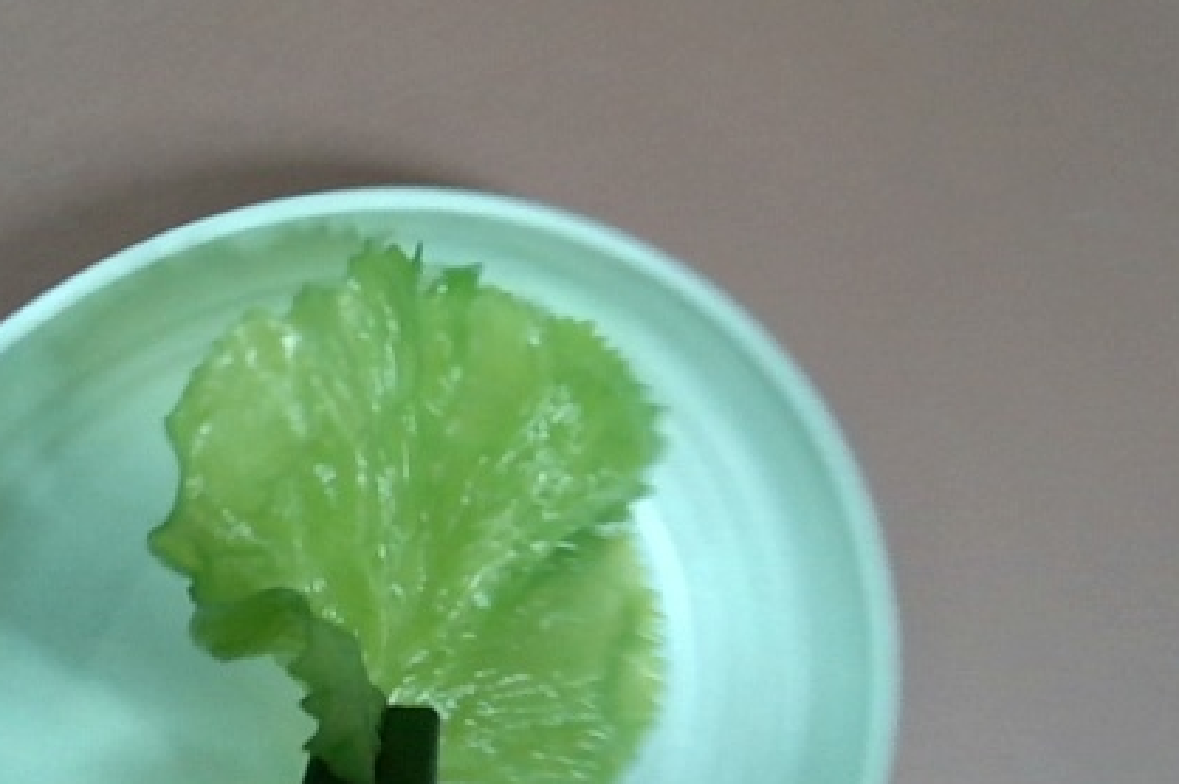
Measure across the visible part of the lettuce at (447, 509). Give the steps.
True size ~ 6.4 cm
Endpoints: (359, 651), (569, 316)
Size in pixels = sqrt((569 - 359)**2 + (651 - 316)**2) = 395 px
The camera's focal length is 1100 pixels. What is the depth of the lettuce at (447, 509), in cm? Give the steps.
Distance from the camera = focal length * true size / size in pixels = 1100 * 6.4 / 395 = 17.8 cm
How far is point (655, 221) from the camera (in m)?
0.21
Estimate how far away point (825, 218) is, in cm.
22.2
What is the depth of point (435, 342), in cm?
17.1
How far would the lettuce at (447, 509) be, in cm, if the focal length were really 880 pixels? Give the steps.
Distance from the camera = focal length * true size / size in pixels = 880 * 6.4 / 395 = 14.3 cm
